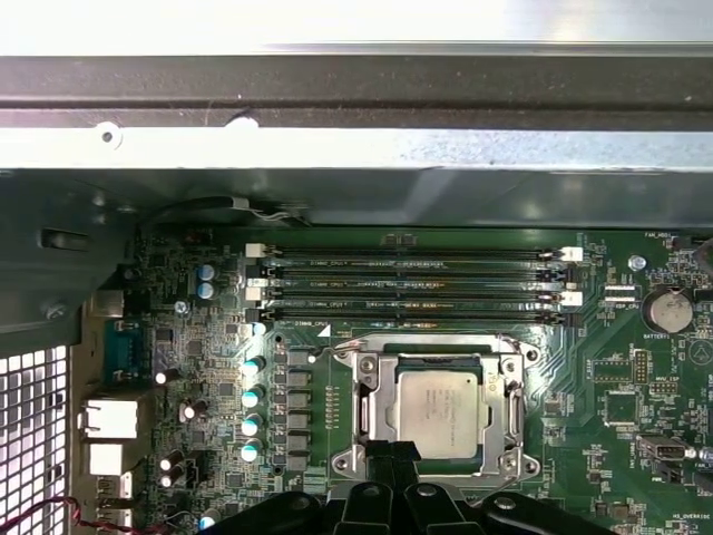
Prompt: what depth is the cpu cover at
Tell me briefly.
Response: Looks like 21.4 centimetres.

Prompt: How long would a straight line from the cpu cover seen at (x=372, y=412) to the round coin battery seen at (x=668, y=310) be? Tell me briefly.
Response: Just about 15.2 centimetres.

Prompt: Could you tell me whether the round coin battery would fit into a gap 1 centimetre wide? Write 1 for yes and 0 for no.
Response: 0

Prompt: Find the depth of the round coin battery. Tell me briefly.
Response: 21.2 centimetres from the camera.

